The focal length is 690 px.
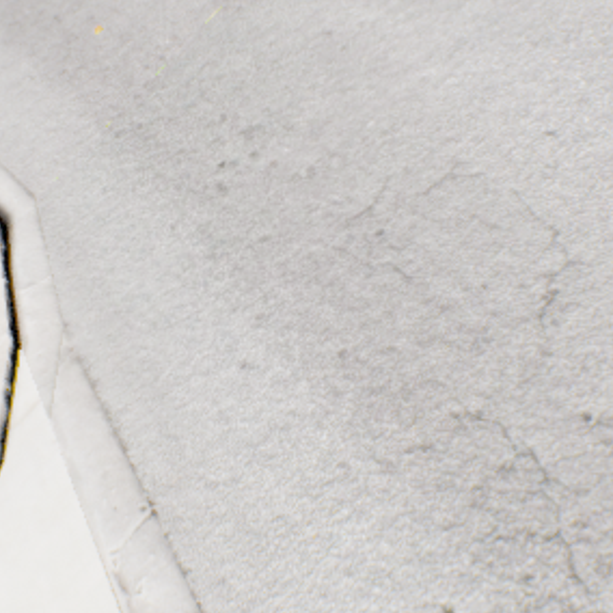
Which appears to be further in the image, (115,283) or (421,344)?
(115,283)

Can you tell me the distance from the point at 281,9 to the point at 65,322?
2.80 metres

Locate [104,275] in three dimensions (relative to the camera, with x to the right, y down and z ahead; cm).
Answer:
(-139, -22, 458)

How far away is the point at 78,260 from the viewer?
189 inches

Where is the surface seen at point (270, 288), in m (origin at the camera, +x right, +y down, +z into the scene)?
(-0.22, -0.11, 3.83)

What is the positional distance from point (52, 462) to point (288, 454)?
5.18 ft

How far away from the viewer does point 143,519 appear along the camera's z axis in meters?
3.53

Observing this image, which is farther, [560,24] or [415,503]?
[560,24]

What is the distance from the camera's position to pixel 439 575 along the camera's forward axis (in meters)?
2.79

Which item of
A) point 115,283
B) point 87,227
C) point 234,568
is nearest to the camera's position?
point 234,568

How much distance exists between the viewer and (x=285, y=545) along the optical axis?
3118 millimetres

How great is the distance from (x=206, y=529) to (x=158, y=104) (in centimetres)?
335

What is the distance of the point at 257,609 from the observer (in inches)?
120

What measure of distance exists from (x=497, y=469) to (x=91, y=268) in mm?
3018

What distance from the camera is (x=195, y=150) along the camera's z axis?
474 cm

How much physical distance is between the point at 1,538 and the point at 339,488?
2113mm

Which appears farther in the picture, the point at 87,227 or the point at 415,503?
the point at 87,227

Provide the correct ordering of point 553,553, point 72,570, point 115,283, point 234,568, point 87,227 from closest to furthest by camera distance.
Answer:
1. point 553,553
2. point 234,568
3. point 72,570
4. point 115,283
5. point 87,227

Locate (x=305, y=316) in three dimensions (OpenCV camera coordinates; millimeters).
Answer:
(-26, 37, 3635)

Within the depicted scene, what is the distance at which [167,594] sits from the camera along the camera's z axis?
327 centimetres

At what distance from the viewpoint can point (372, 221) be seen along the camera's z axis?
371 cm

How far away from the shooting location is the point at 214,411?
3.63 m

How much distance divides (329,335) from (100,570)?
1.65 m
